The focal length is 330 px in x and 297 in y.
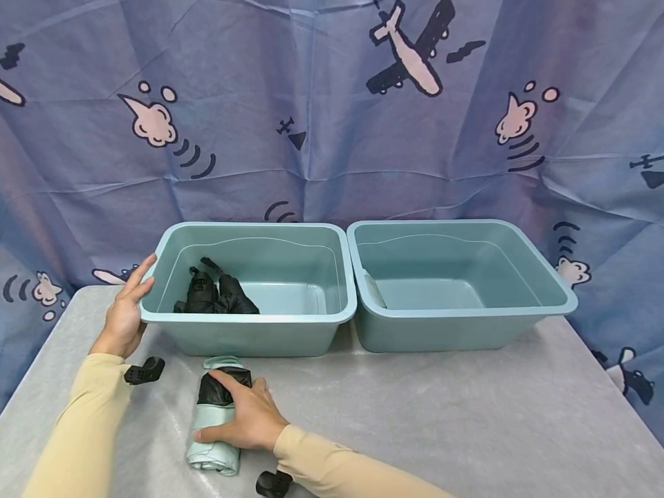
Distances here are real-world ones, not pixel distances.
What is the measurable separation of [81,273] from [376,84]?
0.698m

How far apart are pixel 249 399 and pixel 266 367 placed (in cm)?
13.9

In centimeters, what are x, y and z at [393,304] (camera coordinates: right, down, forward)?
(13.5, 13.6, 74.6)

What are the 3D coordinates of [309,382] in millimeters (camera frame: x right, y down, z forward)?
(-38, 251, 563)

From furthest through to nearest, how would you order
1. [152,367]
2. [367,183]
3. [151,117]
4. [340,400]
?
[367,183] → [340,400] → [151,117] → [152,367]

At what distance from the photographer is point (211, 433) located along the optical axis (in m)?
0.425

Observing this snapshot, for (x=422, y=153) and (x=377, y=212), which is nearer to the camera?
(x=422, y=153)

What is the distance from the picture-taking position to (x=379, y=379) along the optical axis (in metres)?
0.575

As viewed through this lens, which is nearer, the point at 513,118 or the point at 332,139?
the point at 332,139

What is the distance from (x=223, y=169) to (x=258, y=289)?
0.935 ft

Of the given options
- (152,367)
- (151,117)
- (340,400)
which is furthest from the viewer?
(340,400)

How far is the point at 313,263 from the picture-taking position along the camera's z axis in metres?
0.673

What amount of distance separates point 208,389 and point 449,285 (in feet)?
1.784

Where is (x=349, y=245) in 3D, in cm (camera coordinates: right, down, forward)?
(3.0, -0.6, 57.2)

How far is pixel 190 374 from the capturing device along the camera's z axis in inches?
21.52

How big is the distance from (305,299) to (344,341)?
12.9cm

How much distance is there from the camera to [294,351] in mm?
582

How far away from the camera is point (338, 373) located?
1.899 ft

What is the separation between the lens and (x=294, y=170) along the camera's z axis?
58.2 centimetres

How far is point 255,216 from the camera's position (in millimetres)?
649

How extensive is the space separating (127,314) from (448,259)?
62.9cm

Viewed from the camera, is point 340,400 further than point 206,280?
No

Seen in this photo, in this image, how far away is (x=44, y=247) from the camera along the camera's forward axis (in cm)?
58.7
